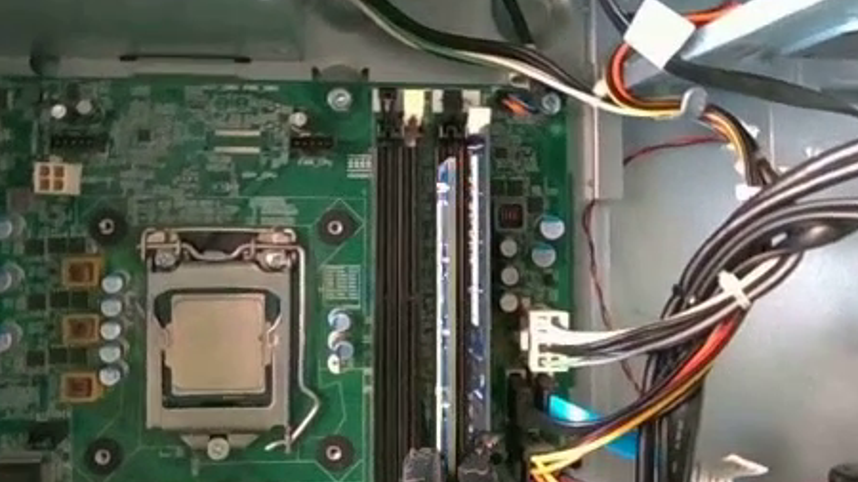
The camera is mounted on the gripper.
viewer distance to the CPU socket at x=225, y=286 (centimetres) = 25
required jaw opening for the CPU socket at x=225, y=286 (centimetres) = 5
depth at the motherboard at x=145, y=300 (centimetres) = 25
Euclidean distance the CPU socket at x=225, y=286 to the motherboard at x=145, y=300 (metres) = 0.03
